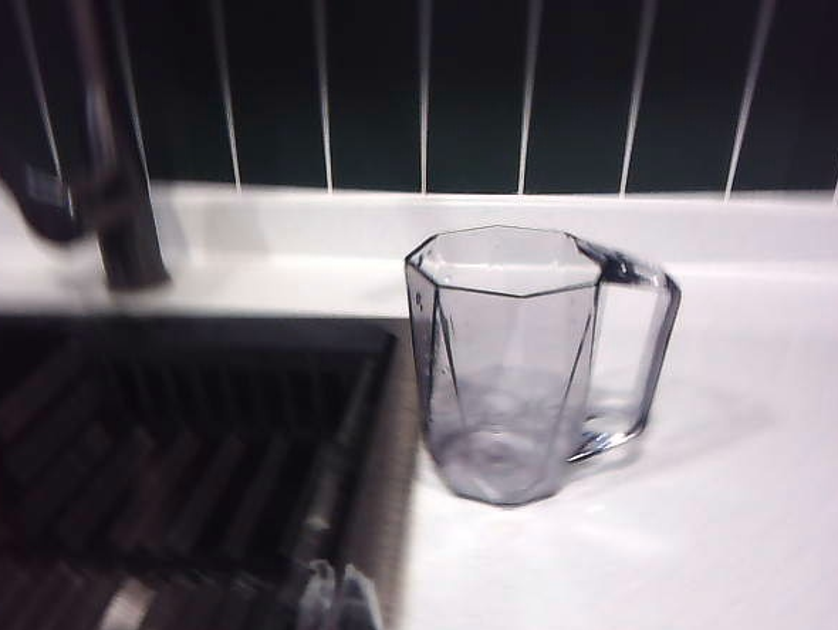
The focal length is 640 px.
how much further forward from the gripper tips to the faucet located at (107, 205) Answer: 35.2 cm.
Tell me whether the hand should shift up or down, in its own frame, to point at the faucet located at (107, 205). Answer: Down.
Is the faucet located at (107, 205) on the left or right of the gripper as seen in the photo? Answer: Left.
